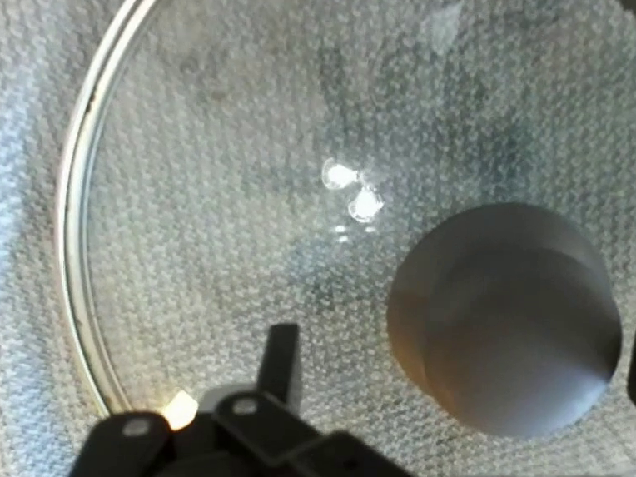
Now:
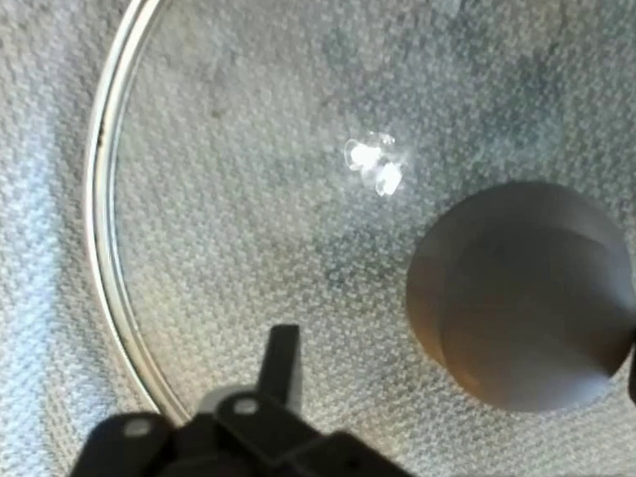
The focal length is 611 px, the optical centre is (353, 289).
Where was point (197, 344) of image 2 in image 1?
[155, 334]
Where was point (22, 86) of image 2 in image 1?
[15, 34]
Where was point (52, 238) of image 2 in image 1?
[16, 198]
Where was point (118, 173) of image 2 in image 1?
[102, 140]
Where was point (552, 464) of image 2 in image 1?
out of view
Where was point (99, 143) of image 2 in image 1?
[86, 106]
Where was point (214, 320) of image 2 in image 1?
[177, 310]
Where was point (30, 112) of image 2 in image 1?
[18, 62]
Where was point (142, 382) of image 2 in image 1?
[87, 369]
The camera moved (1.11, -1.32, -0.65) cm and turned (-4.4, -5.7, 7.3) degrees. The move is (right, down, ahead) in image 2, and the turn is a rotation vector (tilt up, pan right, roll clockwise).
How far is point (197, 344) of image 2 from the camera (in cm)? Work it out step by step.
Match in image 1: (155, 334)
Lens distortion: small
Without the rotation = (155, 334) rotated by (4.4, 5.7, -7.3) degrees = (225, 307)
Disparity in y = 307 − 344 = -37 px
Pixels from centre = 307 − 289 = 18 px
Depth = (focal length × move down − pixels from centre × move ahead) ÷ disparity = (611 × (-1.32) − 18 × (-0.65)) ÷ (-37) = (-806.52 − (-11.7)) ÷ (-37) = -794.82 ÷ (-37) = 21.5 cm
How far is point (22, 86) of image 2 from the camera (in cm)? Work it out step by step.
Match in image 1: (15, 34)
Lens distortion: small
Without the rotation = (15, 34) rotated by (4.4, 5.7, -7.3) degrees = (50, 33)
Disparity in y = 33 − 86 = -53 px
Pixels from centre = 33 − 289 = -256 px
Depth = (focal length × move down − pixels from centre × move ahead) ÷ disparity = (611 × (-1.32) − (-256) × (-0.65)) ÷ (-53) = (-806.52 − 166.4) ÷ (-53) = -972.92 ÷ (-53) = 18.4 cm
